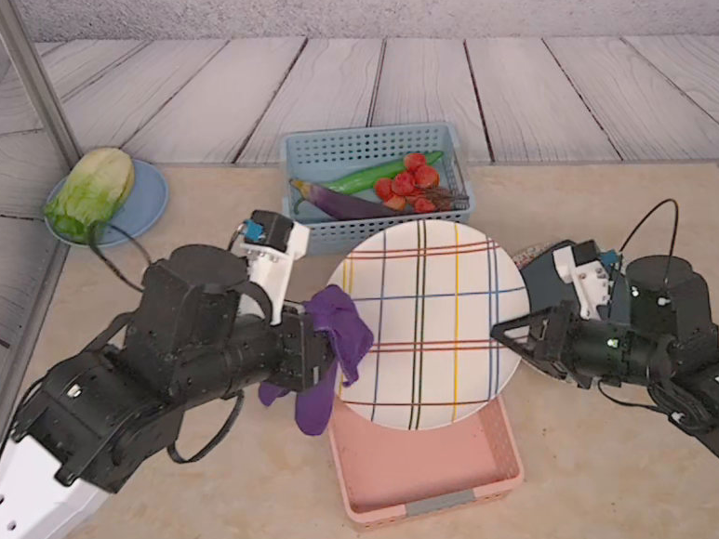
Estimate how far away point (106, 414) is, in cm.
44.7
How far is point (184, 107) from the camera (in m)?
1.182
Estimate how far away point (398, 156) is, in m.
1.221
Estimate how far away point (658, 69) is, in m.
1.130
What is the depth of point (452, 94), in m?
1.163
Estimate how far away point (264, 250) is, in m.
0.581
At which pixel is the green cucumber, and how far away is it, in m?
(355, 183), 1.184 m
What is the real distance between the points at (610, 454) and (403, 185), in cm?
50.0
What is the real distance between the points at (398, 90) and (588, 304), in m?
0.554
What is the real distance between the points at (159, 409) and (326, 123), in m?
0.792
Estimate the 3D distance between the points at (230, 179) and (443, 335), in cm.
59.9
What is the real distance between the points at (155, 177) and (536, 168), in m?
0.662
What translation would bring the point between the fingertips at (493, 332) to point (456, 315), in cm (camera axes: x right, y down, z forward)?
-3.8, -1.5, 2.3
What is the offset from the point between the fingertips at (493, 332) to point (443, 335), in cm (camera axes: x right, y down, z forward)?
-5.4, 0.7, 1.7
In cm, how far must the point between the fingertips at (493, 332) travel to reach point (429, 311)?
8.0
